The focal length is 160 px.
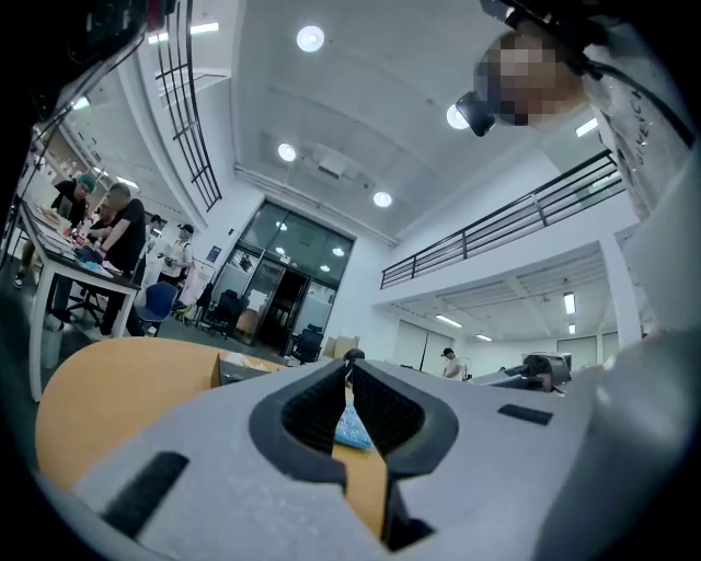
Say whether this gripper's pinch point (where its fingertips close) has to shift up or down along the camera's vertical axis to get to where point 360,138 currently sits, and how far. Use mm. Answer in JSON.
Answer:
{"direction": "up", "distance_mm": 3115}

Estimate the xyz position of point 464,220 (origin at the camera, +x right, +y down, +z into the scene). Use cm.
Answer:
(247.0, -128.9, 310.2)

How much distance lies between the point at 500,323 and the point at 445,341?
2.299m

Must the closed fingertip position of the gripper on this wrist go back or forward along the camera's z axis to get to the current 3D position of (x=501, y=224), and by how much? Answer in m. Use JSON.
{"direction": "forward", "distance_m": 2.210}

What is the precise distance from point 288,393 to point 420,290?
3.907 metres

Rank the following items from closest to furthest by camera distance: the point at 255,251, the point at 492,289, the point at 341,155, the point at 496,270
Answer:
the point at 496,270 → the point at 492,289 → the point at 341,155 → the point at 255,251

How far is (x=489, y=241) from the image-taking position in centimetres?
247.8

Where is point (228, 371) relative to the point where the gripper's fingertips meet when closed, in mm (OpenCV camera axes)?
(-308, 172, 206)

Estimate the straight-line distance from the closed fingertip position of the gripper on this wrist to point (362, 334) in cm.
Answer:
483.9

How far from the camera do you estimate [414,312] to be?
4.914 m

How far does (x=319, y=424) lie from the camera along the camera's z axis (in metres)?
0.071

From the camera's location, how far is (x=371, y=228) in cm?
506.9

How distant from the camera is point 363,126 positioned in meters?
2.695

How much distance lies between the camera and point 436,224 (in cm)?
393.3

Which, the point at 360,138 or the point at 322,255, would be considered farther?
the point at 322,255

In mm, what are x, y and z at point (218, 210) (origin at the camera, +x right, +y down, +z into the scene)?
(-3775, -1947, 3737)

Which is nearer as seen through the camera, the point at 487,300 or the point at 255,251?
the point at 487,300

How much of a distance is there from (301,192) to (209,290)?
12.242 feet

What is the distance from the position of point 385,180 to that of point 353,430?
4.533 m

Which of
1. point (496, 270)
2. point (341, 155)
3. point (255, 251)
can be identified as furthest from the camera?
point (255, 251)

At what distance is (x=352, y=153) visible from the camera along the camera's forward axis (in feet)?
10.943

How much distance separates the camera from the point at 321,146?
3.297 metres

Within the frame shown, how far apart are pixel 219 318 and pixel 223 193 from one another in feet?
11.620

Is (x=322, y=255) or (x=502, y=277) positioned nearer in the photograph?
(x=502, y=277)

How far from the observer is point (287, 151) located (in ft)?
11.358

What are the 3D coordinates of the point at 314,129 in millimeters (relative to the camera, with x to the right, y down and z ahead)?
(-841, -3402, 2946)

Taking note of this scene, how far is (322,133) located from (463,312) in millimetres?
5594
